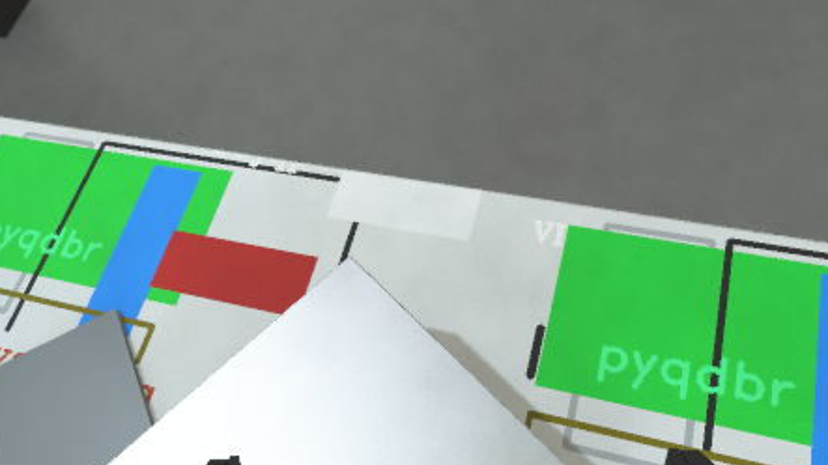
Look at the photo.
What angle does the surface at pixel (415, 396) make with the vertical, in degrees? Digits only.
90
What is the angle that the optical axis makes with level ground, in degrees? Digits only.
60
